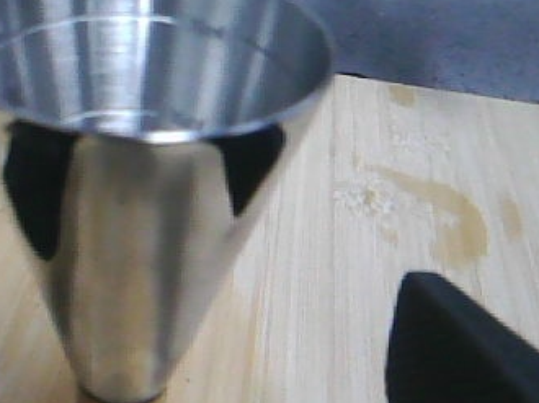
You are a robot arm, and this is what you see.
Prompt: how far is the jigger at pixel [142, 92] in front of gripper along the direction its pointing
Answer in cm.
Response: The jigger at pixel [142, 92] is 1.3 cm ahead.

